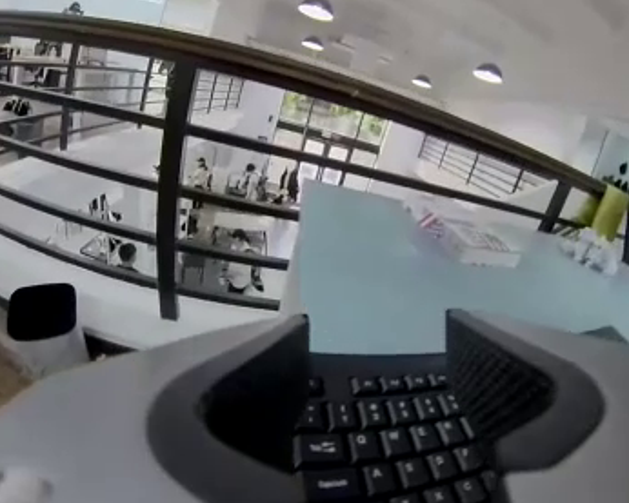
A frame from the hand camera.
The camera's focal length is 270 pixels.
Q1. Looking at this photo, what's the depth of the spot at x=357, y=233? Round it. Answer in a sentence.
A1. That's 43 cm.

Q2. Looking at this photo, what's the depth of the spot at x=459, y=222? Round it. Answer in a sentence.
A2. That's 49 cm.

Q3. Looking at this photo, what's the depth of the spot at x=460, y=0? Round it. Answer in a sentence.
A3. That's 259 cm.

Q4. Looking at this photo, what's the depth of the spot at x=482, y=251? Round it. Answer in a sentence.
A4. That's 41 cm.

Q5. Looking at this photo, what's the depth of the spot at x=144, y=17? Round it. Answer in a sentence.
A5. That's 325 cm.

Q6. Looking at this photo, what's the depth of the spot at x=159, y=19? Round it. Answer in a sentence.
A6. That's 332 cm.

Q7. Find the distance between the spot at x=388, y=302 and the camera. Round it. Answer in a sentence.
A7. Its depth is about 30 cm.

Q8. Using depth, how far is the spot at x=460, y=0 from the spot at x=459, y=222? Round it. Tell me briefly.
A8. About 461 cm.

